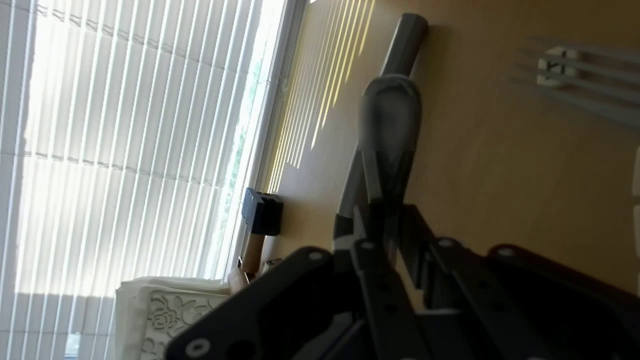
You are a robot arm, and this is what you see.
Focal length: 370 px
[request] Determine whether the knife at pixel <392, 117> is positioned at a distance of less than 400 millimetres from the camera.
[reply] yes
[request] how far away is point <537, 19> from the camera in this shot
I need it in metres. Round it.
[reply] 0.19 metres, roughly.
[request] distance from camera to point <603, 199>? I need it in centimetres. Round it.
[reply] 15 centimetres.
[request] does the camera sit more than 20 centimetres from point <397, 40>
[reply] yes
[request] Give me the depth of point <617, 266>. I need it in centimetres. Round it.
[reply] Looks like 14 centimetres.
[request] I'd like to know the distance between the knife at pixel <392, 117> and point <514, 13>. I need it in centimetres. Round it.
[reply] Close to 11 centimetres.
